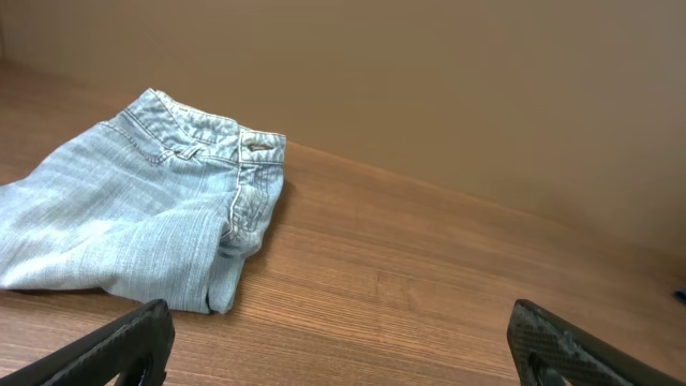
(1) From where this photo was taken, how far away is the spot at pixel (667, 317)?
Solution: about 49.1 centimetres
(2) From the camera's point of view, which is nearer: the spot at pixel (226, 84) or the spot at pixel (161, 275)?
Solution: the spot at pixel (161, 275)
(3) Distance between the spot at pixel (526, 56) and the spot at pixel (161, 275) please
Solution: about 56.1 centimetres
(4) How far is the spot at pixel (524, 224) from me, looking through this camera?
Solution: about 61.5 centimetres
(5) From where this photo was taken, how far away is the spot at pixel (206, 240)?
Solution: about 26.4 centimetres
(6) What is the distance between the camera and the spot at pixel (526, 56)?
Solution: about 52.4 centimetres
